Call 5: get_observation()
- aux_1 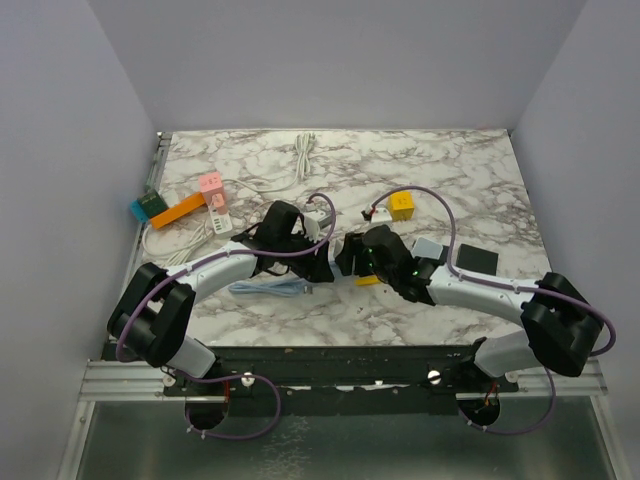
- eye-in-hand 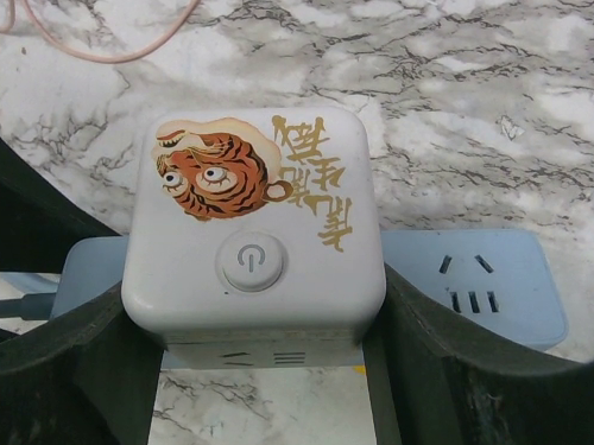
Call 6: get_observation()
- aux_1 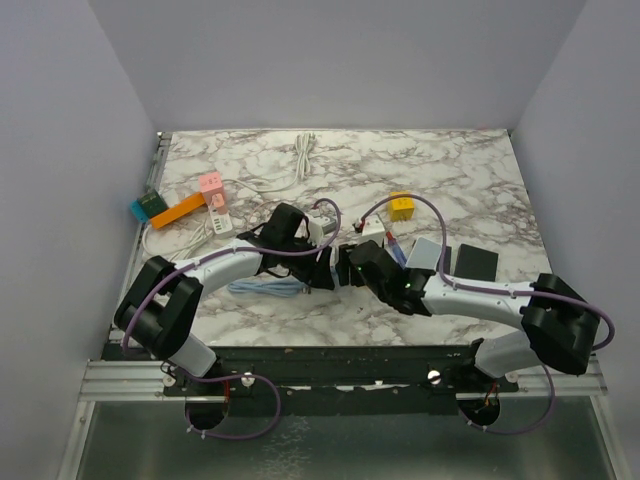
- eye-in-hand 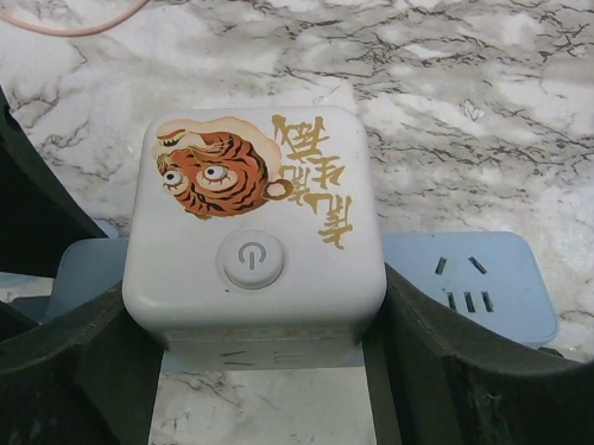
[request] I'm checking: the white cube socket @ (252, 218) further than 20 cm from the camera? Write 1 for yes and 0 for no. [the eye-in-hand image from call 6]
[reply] 0
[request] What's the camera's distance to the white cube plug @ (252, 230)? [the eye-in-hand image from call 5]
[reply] 10.0 cm
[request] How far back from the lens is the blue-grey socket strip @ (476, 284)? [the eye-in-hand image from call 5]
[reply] 15.0 cm
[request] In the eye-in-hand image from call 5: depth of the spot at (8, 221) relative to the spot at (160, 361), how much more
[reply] 3.0 cm
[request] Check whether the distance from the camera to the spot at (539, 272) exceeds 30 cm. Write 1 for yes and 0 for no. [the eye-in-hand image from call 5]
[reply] 0
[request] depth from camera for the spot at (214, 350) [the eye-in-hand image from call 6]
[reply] 11.5 cm
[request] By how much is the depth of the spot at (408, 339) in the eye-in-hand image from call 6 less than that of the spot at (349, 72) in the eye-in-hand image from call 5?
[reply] 13.0 cm
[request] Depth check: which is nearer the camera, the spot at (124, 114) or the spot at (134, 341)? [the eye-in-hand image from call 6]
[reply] the spot at (134, 341)
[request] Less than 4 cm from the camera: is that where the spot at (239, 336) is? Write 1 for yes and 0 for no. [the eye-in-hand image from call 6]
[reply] 0
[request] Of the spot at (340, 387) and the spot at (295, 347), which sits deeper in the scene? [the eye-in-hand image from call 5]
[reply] the spot at (340, 387)
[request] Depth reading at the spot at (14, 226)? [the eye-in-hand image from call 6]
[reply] 15.8 cm
